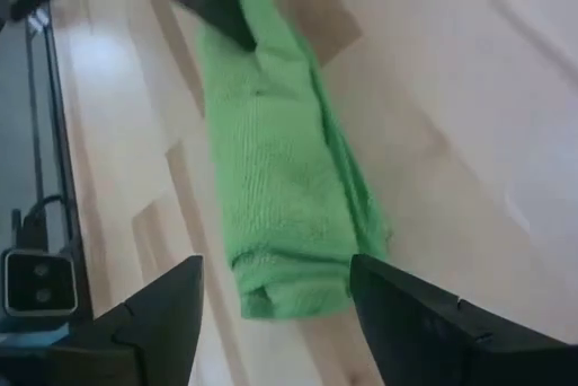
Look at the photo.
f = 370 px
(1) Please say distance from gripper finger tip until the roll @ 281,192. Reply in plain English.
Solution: The separation between the fingertips and the roll @ 281,192 measures 4.3 centimetres.
